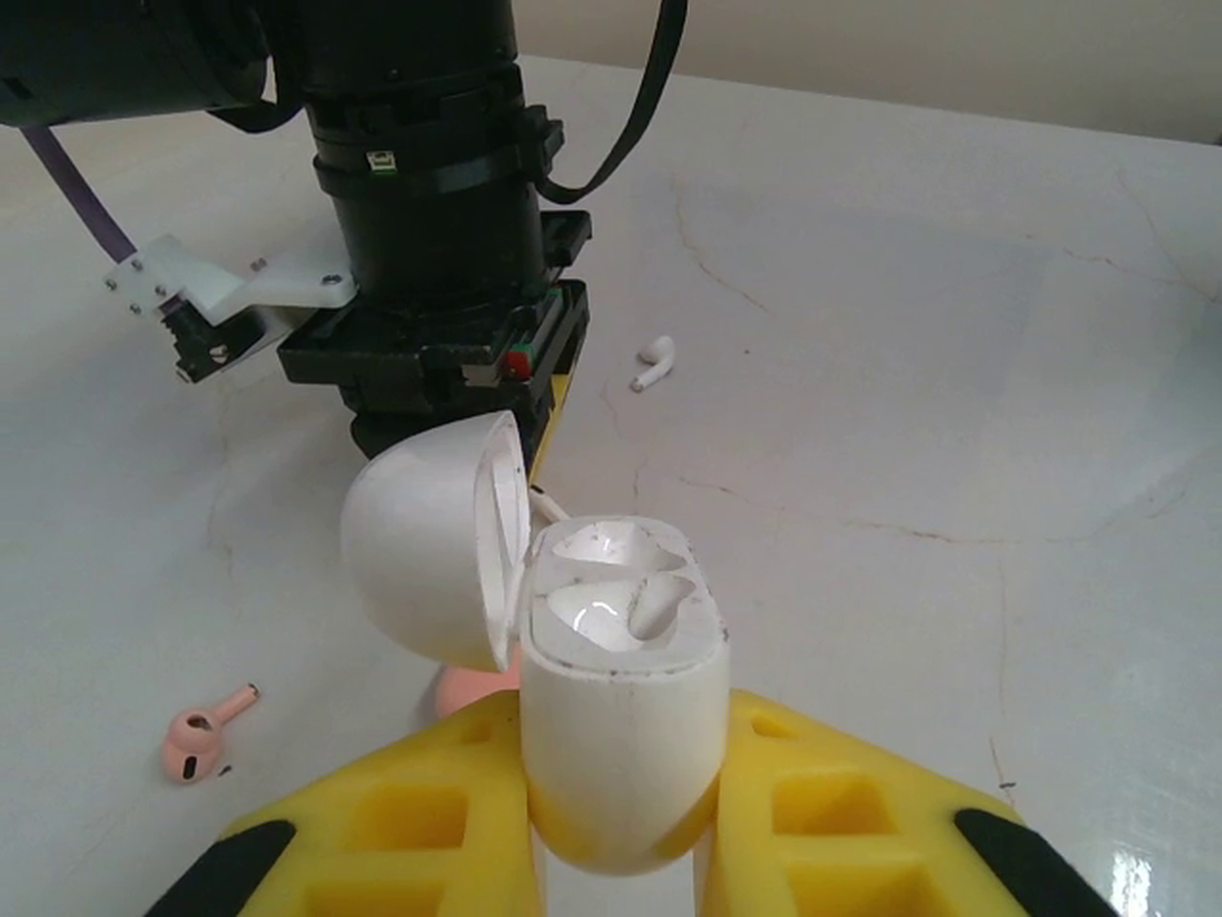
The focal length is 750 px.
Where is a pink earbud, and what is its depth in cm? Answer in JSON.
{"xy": [199, 736], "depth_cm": 20.9}
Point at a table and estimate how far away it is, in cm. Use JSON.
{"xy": [917, 383], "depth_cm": 33.6}
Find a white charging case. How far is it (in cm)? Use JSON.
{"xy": [623, 669], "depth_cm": 6.4}
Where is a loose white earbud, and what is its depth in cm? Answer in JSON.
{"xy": [653, 362], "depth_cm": 35.2}
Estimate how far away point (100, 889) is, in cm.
19.7
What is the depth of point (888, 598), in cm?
25.4
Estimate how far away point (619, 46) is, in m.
0.71
